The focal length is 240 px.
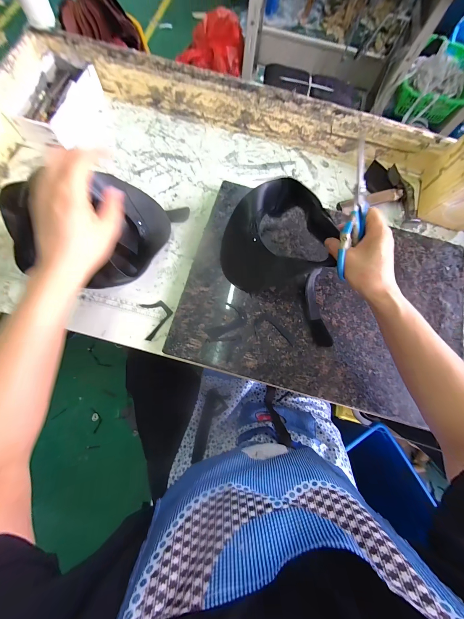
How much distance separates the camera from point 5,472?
0.711ft

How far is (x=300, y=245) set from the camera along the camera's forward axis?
44.6 centimetres

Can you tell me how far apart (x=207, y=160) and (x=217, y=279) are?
0.298 meters

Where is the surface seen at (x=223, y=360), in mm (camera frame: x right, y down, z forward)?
(-14, 82, 378)

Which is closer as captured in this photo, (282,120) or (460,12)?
(282,120)

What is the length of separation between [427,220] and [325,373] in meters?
0.412

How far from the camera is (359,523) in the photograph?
0.199m

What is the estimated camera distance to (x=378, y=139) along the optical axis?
50.7 cm

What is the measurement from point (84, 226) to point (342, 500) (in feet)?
1.219

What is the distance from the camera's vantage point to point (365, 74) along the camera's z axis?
5.211 ft

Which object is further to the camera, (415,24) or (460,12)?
(460,12)

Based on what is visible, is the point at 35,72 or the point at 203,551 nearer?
the point at 203,551

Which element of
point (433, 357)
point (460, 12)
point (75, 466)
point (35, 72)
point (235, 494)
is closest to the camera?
point (235, 494)

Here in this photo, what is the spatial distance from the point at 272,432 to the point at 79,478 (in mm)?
1050

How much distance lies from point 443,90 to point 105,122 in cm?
193.7

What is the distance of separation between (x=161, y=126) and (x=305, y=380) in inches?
24.59

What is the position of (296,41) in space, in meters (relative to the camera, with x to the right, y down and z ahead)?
(0.454, -1.902, 1.668)

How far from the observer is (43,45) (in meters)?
0.503

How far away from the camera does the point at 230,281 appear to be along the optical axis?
1.364 ft

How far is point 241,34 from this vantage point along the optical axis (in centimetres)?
136.2

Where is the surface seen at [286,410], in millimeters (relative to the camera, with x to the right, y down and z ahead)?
(127, 236, 548)

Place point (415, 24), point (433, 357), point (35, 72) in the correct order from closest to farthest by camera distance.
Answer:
point (433, 357) → point (35, 72) → point (415, 24)

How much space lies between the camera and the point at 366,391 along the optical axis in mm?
379
